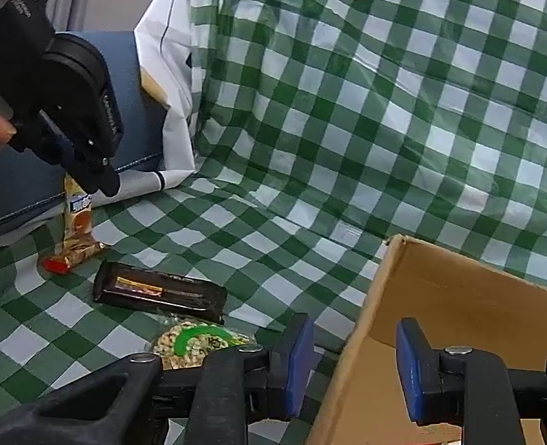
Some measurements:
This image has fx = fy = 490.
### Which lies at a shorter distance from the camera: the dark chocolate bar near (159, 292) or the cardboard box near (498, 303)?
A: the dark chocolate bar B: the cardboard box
B: the cardboard box

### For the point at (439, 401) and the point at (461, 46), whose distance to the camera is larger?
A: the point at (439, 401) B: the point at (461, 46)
B: the point at (461, 46)

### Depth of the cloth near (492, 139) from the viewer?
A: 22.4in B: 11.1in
A: 22.4in

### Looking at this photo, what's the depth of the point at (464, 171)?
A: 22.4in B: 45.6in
A: 22.4in

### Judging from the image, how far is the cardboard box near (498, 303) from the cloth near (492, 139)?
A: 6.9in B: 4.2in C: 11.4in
C: 11.4in

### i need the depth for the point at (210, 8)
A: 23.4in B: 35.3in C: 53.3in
A: 23.4in

